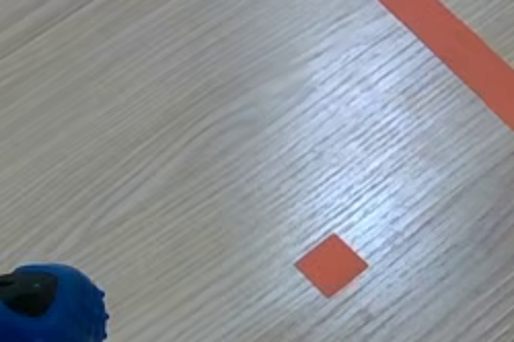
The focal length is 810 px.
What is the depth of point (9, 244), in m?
0.321
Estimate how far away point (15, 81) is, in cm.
35.2
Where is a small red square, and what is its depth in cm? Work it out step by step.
Location: (334, 262)
Opposite edges: (313, 283), (348, 248)
Size in the image = √((348 - 313)² + (283 - 248)²) = 49 px
Physical size ≈ 1.9 cm
Distance = focal length × physical size / size in the image = 810 × 1.9 / 49 = 31.4 cm
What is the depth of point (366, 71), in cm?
34.0
